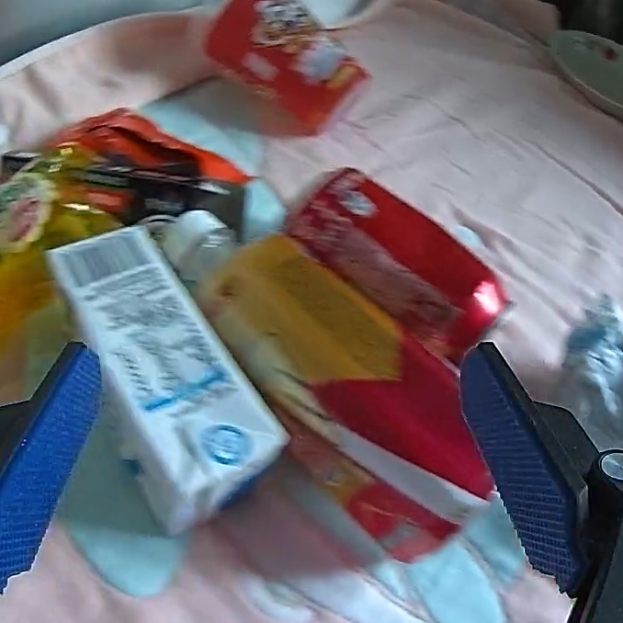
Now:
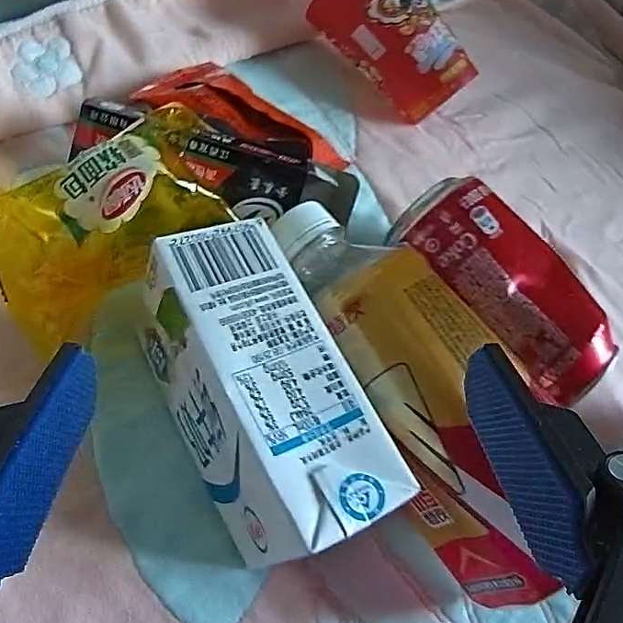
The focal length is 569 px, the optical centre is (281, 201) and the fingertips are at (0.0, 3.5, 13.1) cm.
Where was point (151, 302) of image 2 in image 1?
[60, 307]
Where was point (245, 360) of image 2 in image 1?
[121, 338]
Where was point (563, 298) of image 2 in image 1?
[442, 262]
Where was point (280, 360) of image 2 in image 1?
[153, 336]
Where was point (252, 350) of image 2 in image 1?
[127, 329]
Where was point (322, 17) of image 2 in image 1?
[219, 51]
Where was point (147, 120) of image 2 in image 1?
[45, 159]
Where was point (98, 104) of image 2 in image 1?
[16, 154]
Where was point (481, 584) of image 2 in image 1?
[392, 538]
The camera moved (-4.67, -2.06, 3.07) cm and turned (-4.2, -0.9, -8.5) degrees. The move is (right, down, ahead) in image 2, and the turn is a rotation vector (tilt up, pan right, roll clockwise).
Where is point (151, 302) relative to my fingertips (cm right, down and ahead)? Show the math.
Match in image 1: (60, 307)
Lens distortion: too large to triangulate
Estimated depth ≈ 18.9 cm
Right of the camera ≈ -4.5 cm
Down from the camera ≈ 3.5 cm
From the fingertips = (right, down, depth) - fingertips = (-4.5, 3.5, 18.9) - (0.0, 3.5, 13.1) = (-4.5, 0.0, 5.8) cm
Is that point where the fingertips would close? no
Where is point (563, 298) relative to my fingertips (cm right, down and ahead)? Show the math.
Match in image 1: (442, 262)
Lens distortion: too large to triangulate
Estimated depth ≈ 21.7 cm
Right of the camera ≈ 11.9 cm
Down from the camera ≈ 4.1 cm
From the fingertips = (right, down, depth) - fingertips = (11.9, 4.1, 21.7) - (0.0, 3.5, 13.1) = (11.9, 0.6, 8.6) cm
Is that point where the fingertips would close? no
